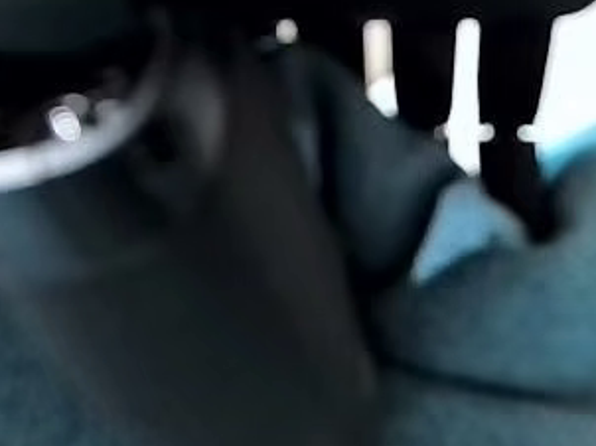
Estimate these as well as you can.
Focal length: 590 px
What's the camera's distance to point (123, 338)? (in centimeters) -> approximately 8.0 centimeters
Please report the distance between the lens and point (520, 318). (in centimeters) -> approximately 9.2 centimeters
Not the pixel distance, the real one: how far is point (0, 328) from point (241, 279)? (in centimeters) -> approximately 5.8 centimeters
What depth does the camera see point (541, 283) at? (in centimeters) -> approximately 9.0 centimeters
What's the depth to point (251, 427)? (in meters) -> approximately 0.086 meters
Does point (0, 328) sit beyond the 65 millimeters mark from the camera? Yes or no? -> yes
